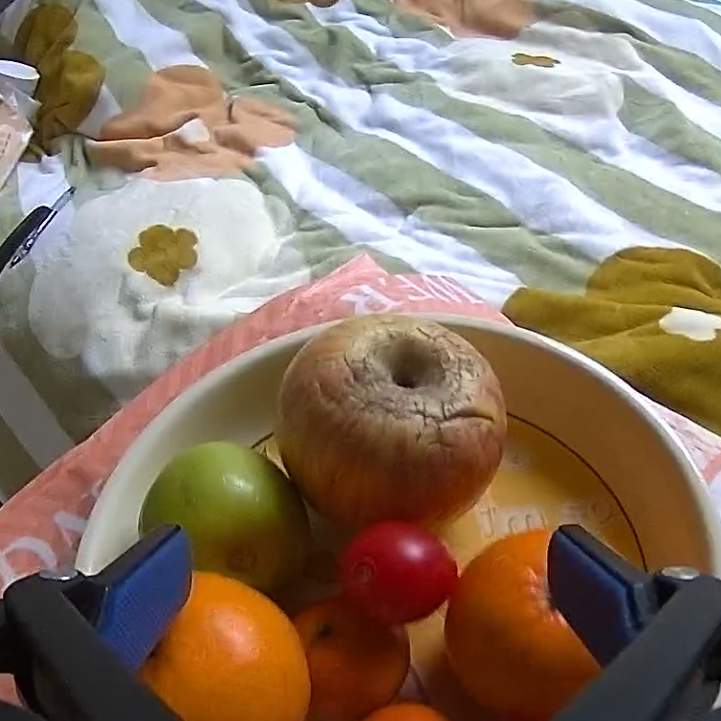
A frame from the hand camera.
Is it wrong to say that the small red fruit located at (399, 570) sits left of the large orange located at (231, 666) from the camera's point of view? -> yes
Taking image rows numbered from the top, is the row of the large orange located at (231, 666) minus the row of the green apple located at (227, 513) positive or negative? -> positive
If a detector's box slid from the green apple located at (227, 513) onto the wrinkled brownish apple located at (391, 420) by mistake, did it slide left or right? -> right
